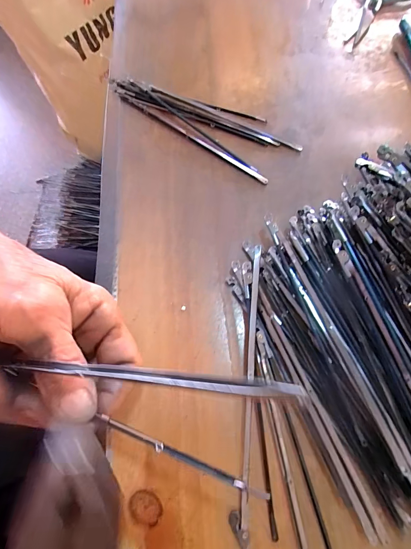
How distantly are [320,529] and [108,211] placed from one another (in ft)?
0.899

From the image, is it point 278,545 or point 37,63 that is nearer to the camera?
point 278,545

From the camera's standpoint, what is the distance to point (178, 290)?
0.812 feet

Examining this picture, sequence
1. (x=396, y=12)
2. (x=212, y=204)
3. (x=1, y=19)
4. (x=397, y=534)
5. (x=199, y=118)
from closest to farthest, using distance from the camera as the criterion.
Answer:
(x=397, y=534), (x=212, y=204), (x=199, y=118), (x=396, y=12), (x=1, y=19)

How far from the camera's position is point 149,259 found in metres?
0.260

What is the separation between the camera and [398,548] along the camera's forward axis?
175 mm

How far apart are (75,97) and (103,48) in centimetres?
12.4

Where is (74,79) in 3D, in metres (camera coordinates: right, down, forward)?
(-0.284, -0.428, 0.695)

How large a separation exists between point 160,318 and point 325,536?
17.1cm

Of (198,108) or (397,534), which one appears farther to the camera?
(198,108)

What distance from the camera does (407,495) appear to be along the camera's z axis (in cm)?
18.2

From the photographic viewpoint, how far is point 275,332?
21.9 centimetres

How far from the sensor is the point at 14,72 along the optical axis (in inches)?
51.72

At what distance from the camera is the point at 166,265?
25.7cm

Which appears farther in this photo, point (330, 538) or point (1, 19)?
point (1, 19)

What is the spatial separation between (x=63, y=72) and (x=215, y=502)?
818mm

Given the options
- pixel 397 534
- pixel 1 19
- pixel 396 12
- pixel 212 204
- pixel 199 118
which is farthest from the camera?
pixel 1 19

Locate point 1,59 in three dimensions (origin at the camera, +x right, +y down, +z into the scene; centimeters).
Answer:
(-82.6, -88.2, 132.1)

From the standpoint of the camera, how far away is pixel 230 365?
220 mm

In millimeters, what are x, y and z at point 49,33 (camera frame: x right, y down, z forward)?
(-309, -484, 638)

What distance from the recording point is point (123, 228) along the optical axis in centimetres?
27.2

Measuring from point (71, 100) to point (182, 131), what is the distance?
596mm

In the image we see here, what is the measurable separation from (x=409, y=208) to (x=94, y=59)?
29.81 inches
